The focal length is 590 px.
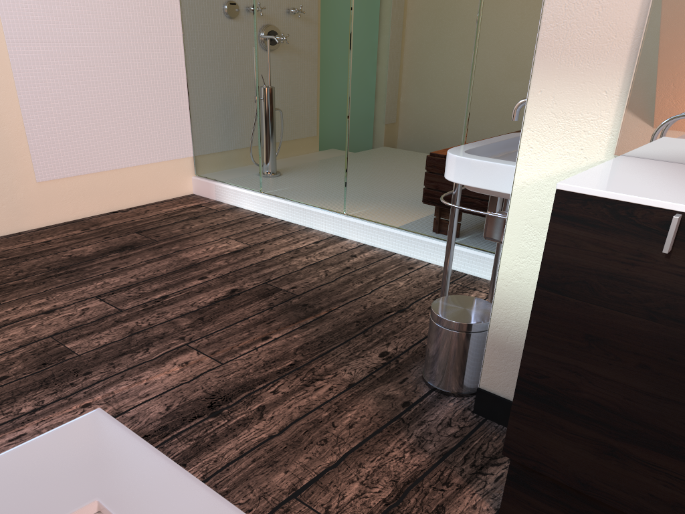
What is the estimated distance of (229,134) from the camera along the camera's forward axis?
12.3ft

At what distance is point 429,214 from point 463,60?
0.74 metres

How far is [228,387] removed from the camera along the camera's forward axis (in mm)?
1970

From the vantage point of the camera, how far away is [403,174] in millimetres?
3003

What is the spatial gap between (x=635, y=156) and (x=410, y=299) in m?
1.41

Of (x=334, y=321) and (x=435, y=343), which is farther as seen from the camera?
(x=334, y=321)

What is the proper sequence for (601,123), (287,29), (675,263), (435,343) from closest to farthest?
1. (675,263)
2. (601,123)
3. (435,343)
4. (287,29)

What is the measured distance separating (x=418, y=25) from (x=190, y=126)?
1.87m

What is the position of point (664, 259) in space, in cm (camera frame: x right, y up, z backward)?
(54, 4, -100)

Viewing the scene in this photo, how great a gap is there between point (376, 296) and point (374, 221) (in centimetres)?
69

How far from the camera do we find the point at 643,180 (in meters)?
1.10

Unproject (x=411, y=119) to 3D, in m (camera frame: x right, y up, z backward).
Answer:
(0.34, 0.78, -2.87)

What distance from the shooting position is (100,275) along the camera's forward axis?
2.79 m

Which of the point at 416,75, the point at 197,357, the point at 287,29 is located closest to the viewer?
the point at 197,357

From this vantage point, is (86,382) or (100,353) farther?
(100,353)

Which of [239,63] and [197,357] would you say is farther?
[239,63]

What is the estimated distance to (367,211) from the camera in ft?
10.6

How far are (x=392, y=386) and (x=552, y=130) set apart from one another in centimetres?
98

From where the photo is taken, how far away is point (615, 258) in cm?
105

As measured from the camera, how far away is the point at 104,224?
11.4 ft

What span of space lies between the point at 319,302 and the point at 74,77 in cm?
200

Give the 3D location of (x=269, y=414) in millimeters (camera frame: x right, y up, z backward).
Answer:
(-225, -415, -1840)

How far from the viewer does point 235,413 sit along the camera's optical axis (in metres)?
1.84
